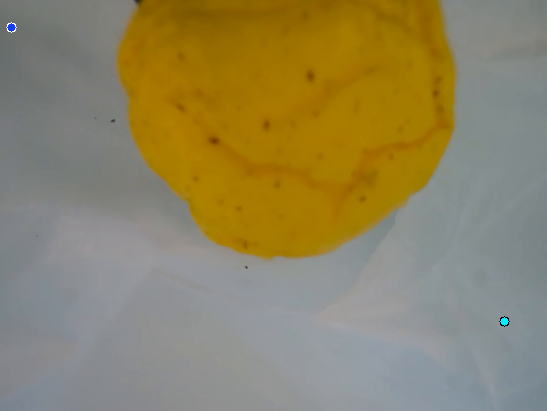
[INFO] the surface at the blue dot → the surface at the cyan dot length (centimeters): 44.3
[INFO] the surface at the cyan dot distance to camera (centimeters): 28.5
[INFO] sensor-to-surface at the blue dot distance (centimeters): 15.9
